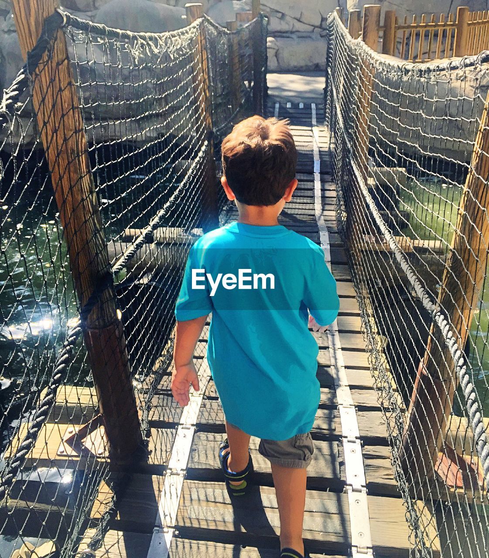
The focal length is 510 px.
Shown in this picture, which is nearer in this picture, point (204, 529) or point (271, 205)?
point (271, 205)

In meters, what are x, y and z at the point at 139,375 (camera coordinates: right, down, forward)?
(-0.59, 0.54, 2.87)

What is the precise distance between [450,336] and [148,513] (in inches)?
57.6

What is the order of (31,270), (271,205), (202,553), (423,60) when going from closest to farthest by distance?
1. (271,205)
2. (202,553)
3. (31,270)
4. (423,60)

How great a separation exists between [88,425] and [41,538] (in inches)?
45.7

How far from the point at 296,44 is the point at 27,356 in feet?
42.5

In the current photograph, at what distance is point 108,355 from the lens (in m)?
2.13

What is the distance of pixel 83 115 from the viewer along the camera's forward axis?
74.0 inches

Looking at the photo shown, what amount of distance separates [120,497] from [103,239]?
3.79 ft

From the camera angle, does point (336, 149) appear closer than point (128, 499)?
No

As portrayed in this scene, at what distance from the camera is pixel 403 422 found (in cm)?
261

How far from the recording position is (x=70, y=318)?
6.71 meters

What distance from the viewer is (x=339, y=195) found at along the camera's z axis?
543 centimetres

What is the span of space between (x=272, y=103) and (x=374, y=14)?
21.6 feet

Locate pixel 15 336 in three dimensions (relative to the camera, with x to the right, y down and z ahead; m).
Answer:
(-2.81, 0.70, 6.23)

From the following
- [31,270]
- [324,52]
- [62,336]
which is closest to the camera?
[62,336]

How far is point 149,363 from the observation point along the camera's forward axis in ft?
9.61

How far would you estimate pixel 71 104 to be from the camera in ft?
5.69

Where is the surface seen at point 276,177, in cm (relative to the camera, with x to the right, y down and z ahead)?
(9, -30, 148)

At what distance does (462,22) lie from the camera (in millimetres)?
10125

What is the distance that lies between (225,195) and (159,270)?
1.15 m

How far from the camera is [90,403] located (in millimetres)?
3121

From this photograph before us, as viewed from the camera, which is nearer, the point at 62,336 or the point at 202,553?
the point at 202,553
